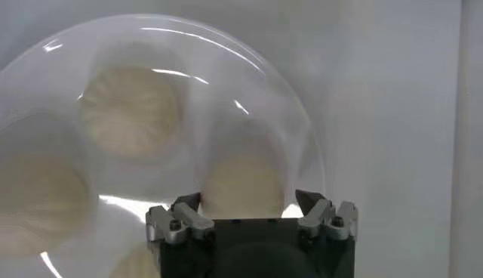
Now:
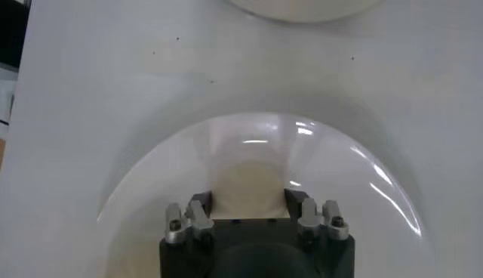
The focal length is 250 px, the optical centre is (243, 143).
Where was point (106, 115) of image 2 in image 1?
out of view
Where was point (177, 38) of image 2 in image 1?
out of view
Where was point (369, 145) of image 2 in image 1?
[272, 58]
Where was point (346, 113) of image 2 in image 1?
[250, 26]
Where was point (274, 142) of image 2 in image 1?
[168, 49]
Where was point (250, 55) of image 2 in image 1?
out of view
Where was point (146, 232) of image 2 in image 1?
[31, 145]
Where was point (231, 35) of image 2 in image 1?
out of view
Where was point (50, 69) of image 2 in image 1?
out of view
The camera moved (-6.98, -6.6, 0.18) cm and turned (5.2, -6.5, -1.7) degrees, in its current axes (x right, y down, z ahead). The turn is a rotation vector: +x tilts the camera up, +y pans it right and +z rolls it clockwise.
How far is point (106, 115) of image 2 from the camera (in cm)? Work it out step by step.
In image 1: out of view, so can't triangulate
Estimated depth ≈ 25.7 cm
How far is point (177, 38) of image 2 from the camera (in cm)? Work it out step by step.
In image 1: out of view, so can't triangulate
Estimated depth ≈ 26.8 cm
